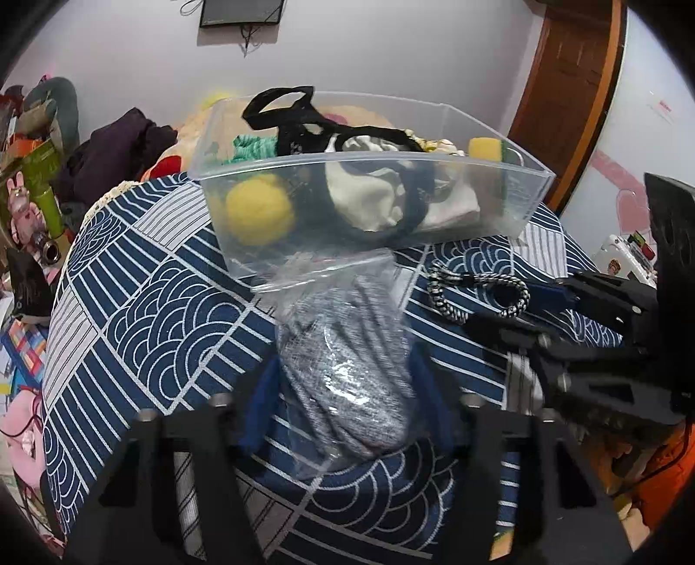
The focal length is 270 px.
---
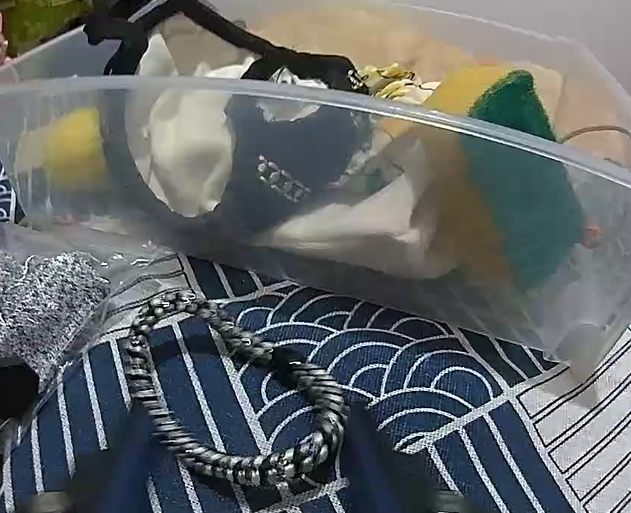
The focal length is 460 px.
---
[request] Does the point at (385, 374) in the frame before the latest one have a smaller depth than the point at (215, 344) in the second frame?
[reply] yes
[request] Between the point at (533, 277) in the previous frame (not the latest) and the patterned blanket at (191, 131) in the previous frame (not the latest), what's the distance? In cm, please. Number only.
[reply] 75.8
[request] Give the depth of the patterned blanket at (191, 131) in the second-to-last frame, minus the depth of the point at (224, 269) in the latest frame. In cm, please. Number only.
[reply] 35.7
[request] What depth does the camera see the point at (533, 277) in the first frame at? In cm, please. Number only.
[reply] 18.7
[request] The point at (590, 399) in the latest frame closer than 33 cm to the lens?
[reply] yes
